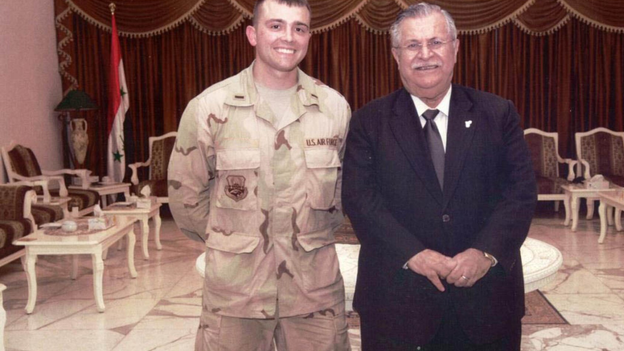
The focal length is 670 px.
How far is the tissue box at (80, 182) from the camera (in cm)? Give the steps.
Edge pixels: (71, 182), (98, 180)
Real span ≈ 29.5 cm
Span in the image = √((98 − 71)² + (182 − 180)²) = 27 px
Depth = focal length × real span / span in the image = 670 × 29.5 / 27 = 732.0 cm
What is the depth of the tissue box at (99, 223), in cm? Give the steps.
Edge pixels: (87, 223), (114, 222)
Real span ≈ 18.2 cm
Span in the image = √((114 − 87)² + (223 − 222)²) = 27 px
Depth = focal length × real span / span in the image = 670 × 18.2 / 27 = 451.6 cm
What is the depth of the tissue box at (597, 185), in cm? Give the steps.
Edge pixels: (585, 184), (609, 185)
Real span ≈ 24.2 cm
Span in the image = √((609 − 585)² + (185 − 184)²) = 24 px
Depth = focal length × real span / span in the image = 670 × 24.2 / 24 = 675.6 cm
